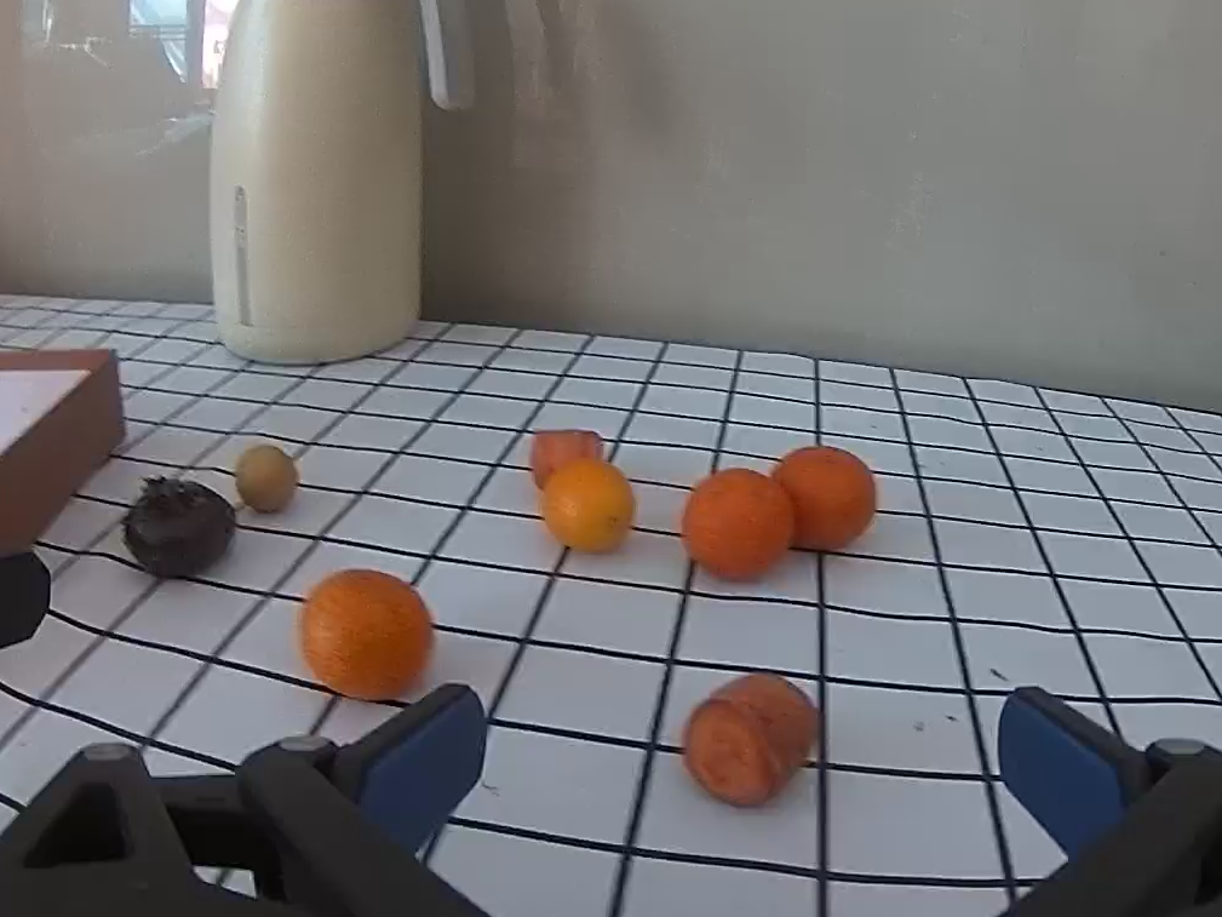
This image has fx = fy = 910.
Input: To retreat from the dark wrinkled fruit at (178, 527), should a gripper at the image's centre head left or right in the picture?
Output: right
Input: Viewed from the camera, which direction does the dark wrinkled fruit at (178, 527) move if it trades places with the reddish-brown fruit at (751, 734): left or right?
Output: right
